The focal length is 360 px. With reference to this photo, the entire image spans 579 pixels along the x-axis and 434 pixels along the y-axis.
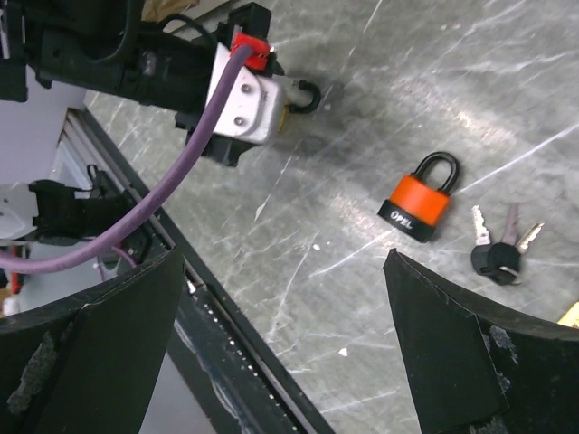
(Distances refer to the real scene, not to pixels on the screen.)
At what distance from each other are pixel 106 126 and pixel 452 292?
0.690 m

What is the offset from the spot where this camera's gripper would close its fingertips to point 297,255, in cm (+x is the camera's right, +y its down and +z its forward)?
(0.6, 2.5, 23.4)

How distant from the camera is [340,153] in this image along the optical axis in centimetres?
35.1

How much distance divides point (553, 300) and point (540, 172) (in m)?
0.092

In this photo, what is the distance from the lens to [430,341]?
0.100 metres

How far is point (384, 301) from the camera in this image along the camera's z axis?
0.324 metres

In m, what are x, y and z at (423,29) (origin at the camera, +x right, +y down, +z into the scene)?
(0.109, -0.159, 0.302)

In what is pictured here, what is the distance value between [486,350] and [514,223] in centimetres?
23.0

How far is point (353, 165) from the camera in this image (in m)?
0.342

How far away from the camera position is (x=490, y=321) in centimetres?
7.5

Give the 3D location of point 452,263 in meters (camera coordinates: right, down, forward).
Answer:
(0.128, 0.040, 0.289)

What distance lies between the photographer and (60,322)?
0.074 m

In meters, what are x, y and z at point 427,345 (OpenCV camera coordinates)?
(0.038, 0.038, 0.102)

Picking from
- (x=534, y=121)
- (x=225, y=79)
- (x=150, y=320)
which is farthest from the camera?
(x=534, y=121)

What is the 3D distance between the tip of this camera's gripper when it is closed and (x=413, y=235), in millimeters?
169

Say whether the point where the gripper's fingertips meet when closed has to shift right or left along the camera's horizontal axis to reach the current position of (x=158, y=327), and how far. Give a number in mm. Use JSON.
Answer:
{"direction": "left", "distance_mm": 42}

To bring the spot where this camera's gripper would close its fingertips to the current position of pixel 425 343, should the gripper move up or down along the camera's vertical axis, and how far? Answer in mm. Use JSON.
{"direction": "down", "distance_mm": 19}

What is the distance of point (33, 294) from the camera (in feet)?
2.793

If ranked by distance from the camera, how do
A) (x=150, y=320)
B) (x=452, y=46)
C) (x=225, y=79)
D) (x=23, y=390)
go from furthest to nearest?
(x=452, y=46) → (x=225, y=79) → (x=150, y=320) → (x=23, y=390)

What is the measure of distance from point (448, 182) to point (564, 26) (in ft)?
0.423

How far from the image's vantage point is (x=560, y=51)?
246 mm

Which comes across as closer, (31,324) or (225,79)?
(31,324)

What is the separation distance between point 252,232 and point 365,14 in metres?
0.256

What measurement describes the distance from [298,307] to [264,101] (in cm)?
23.6

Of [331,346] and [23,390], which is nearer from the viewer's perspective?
[23,390]

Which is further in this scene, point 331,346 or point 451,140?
point 331,346

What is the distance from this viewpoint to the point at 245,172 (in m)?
0.429
